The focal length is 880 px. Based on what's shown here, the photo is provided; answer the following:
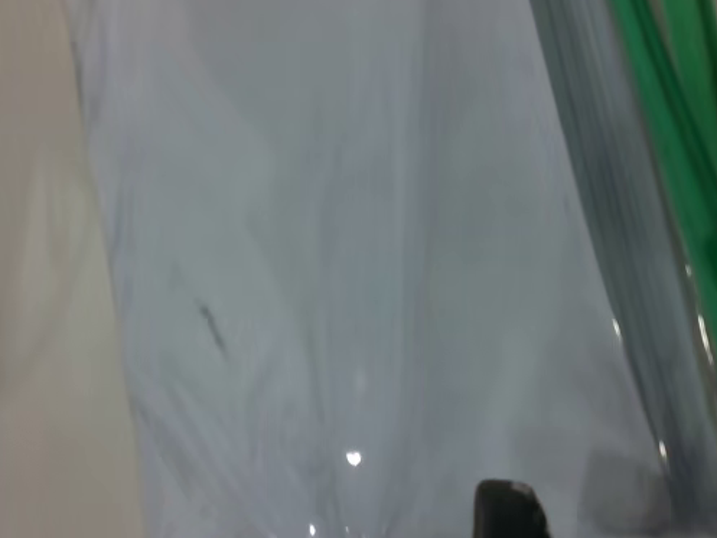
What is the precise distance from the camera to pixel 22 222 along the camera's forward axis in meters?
0.35

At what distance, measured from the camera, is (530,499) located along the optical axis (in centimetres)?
11.4

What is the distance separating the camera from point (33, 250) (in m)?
0.34

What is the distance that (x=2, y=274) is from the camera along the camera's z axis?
369 mm

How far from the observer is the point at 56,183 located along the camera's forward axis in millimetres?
325

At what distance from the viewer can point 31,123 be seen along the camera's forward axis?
0.34 m

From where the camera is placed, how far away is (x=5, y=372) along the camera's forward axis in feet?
1.23

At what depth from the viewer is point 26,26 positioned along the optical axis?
0.34m

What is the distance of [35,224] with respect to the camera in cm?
34.2
